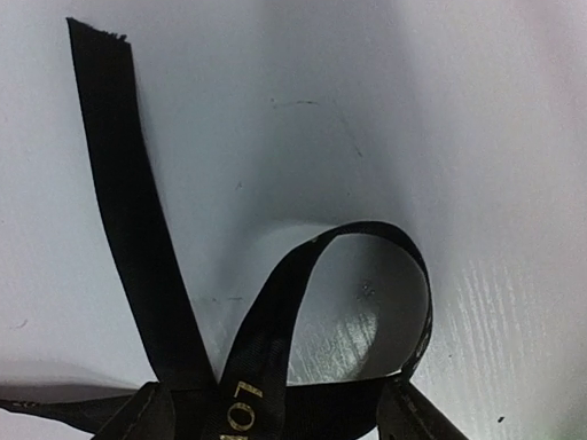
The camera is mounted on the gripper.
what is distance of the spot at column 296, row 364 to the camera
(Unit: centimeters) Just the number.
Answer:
14
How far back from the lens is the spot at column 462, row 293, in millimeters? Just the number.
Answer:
124
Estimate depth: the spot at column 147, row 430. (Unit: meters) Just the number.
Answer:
0.07
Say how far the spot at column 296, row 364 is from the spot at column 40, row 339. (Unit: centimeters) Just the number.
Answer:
12
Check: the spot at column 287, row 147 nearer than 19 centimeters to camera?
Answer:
yes
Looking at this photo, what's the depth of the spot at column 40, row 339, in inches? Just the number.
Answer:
6
